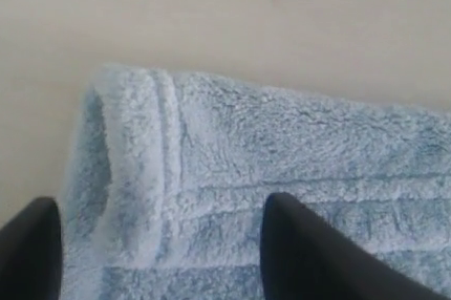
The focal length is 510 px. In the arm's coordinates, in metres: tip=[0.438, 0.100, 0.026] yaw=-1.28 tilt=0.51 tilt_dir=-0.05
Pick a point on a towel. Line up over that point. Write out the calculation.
Towel: at (180, 153)
Going straight down, the gripper lands at: (146, 240)
Offset right in the picture ≈ 0.011 m
Offset up in the picture ≈ 0.026 m
Picture right, in the arm's axes = (cos(yaw), sin(yaw)) = (cos(-1.28), sin(-1.28)) = (0.287, -0.958)
Picture up, in the arm's axes = (-sin(yaw), cos(yaw)) = (0.958, 0.287)
Move = offset right × picture right + offset up × picture up = 0.011 × (0.287, -0.958) + 0.026 × (0.958, 0.287) = (0.028, -0.003) m
New position = tip + move = (0.438, 0.100) + (0.028, -0.003) = (0.466, 0.097) m
Length of the move = √(0.028² + (-0.003)²) = 0.028 m
Lined up to begin with (within 0.02 m)? 0.028 ≥ 0.02, so no
